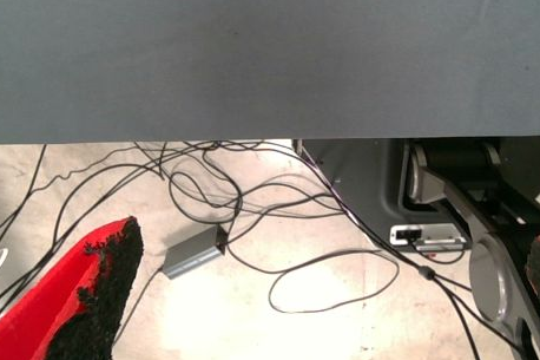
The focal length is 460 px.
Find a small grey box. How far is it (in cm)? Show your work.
Pixel: (204, 247)
Edges: (163, 267), (226, 236)
Span in pixels = sqrt((226 - 163)^2 + (267 - 236)^2) = 70 px
True span: about 21.4 cm
Depth = focal length * true span / span in pixels = 460 * 21.4 / 70 = 140.6 cm
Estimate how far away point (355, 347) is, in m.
1.701
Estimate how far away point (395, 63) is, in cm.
24.5
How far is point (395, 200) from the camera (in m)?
0.977
